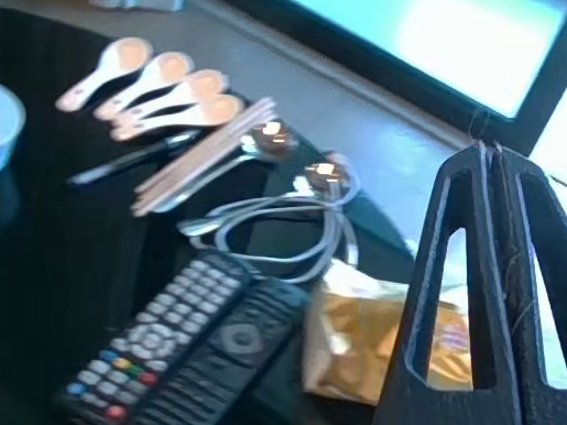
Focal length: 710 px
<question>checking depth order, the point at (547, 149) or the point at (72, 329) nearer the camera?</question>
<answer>point at (72, 329)</answer>
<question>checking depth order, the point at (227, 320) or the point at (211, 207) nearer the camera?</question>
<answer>point at (227, 320)</answer>
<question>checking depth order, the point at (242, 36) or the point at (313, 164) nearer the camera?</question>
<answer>point at (313, 164)</answer>
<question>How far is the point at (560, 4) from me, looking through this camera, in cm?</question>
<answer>156.5</answer>
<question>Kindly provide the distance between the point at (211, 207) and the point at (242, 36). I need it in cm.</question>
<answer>125.0</answer>
